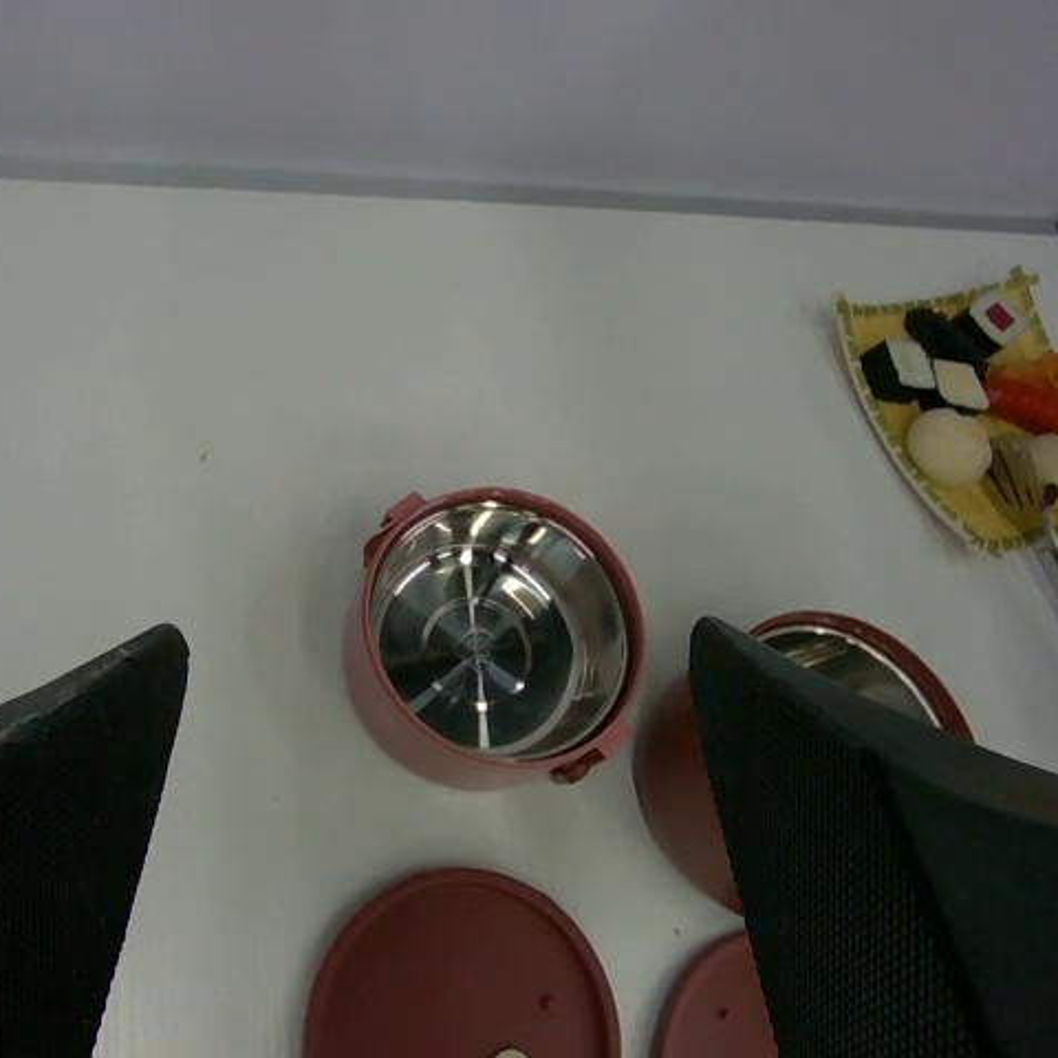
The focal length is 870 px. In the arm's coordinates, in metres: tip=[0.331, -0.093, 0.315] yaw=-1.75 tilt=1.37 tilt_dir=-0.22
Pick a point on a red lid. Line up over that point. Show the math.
Red lid: pixel (717, 1012)
Going straight down, the gripper lands at: (294, 863)
Offset right in the picture ≈ 0.212 m
Offset up in the picture ≈ -0.064 m
Picture right, in the arm's axes = (cos(yaw), sin(yaw)) = (cos(-1.75), sin(-1.75)) = (-0.178, -0.984)
Picture up, in the arm's axes = (-sin(yaw), cos(yaw)) = (0.984, -0.178)
Move = offset right · picture right + offset up · picture up = 0.212 · (-0.178, -0.984) + (-0.064) · (0.984, -0.178) = (-0.101, -0.197) m
New position = tip + move = (0.331, -0.093) + (-0.101, -0.197) = (0.230, -0.290) m
Length of the move = √((-0.101)² + (-0.197)²) = 0.221 m
Lined up before the move (within 0.02 m)? 0.221 ≥ 0.02, so no
